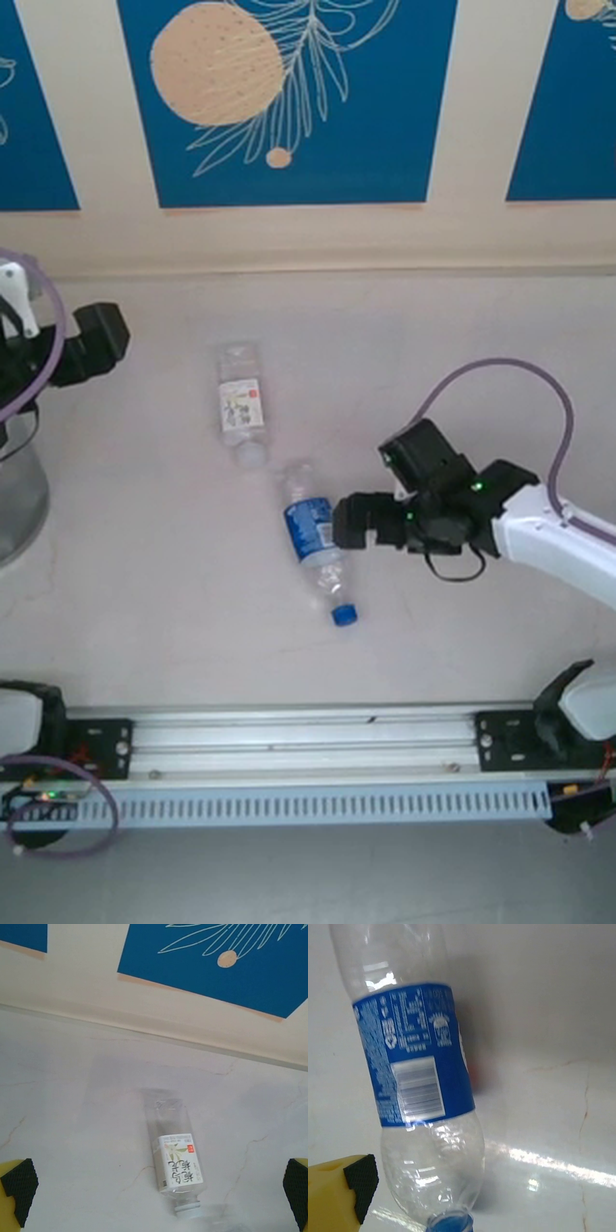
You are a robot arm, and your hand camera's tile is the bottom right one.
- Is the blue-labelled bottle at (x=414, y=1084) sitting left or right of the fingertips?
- left
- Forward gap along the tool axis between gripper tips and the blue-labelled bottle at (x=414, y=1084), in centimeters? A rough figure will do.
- approximately 5 centimeters
